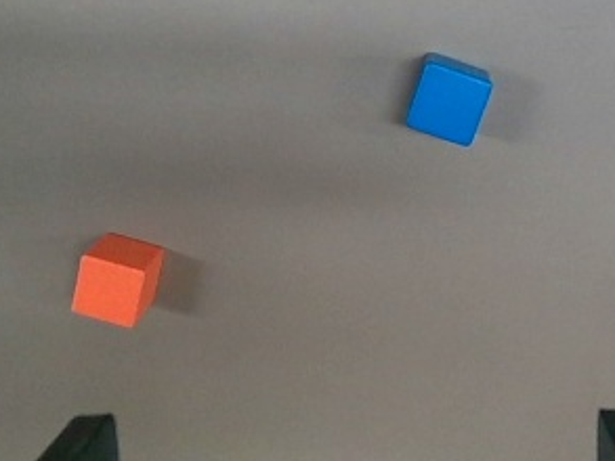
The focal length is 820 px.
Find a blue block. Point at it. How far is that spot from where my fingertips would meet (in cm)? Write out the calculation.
Where the fingertips would meet: pixel (358, 424), depth ≈ 16.4 cm
Blue block: pixel (452, 99), depth ≈ 57.2 cm
Forward = object depth - fingertip depth = 57.2 - 16.4 = 40.8 cm
Right of the fingertips ≈ 3.9 cm
Down from the fingertips ≈ -8.1 cm
Total distance = sqrt(forward^2 + right^2 + down^2) = sqrt(40.8^2 + 3.9^2 + (-8.1)^2) = 41.8 cm
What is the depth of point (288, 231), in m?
0.65
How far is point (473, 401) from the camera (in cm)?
68.2
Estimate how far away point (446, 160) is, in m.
0.63
